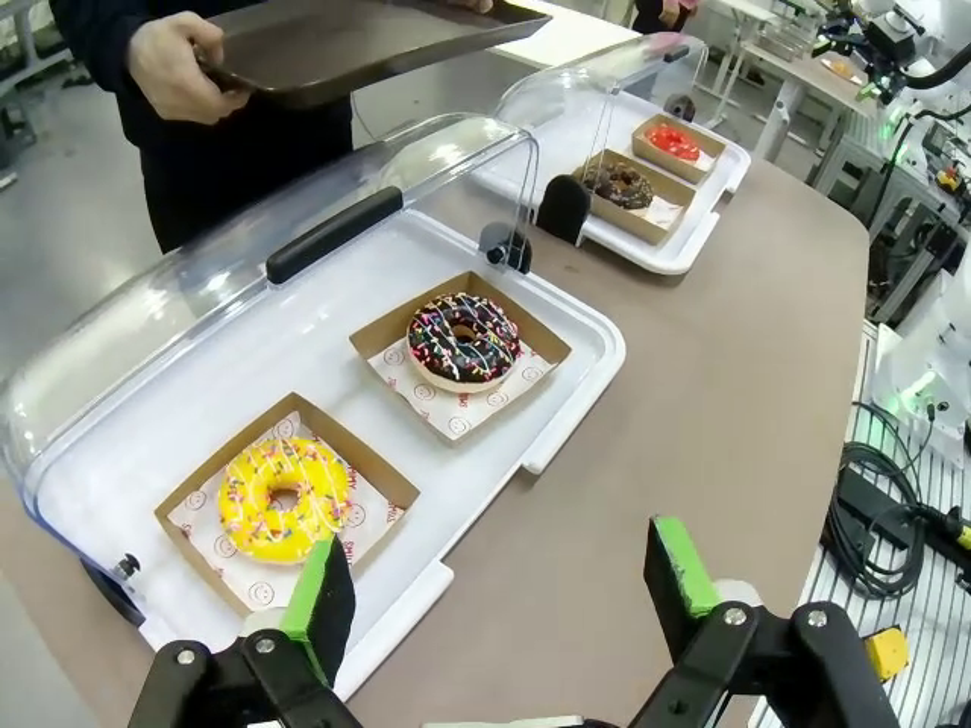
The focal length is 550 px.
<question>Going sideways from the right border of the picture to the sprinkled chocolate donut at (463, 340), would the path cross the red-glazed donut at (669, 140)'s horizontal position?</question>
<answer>Yes</answer>
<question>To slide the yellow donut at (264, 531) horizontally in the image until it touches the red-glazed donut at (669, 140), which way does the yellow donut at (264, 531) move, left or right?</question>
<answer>Right</answer>
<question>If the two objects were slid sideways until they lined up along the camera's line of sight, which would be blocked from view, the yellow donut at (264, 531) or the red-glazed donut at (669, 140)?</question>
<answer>The red-glazed donut</answer>
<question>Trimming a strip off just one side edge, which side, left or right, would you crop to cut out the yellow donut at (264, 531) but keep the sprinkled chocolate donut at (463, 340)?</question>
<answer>Left</answer>
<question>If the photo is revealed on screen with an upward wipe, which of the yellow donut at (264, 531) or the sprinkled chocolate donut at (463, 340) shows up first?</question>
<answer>The yellow donut</answer>
